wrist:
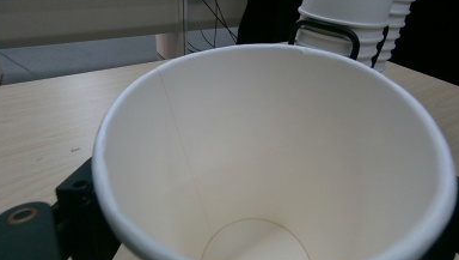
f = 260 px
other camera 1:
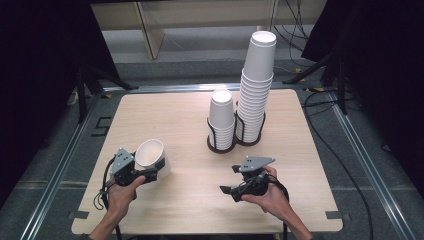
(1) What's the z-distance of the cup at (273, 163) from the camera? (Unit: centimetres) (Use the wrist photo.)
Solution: 14 centimetres or so.
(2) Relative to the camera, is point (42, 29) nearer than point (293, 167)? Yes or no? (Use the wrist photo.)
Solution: No.
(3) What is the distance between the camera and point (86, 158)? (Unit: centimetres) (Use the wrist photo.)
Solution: That's 26 centimetres.
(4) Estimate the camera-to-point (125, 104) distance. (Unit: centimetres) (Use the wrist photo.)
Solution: About 8 centimetres from the camera.
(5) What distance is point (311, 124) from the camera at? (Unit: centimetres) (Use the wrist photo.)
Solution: Around 12 centimetres.
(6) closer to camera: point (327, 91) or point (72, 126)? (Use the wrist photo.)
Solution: That's point (327, 91).
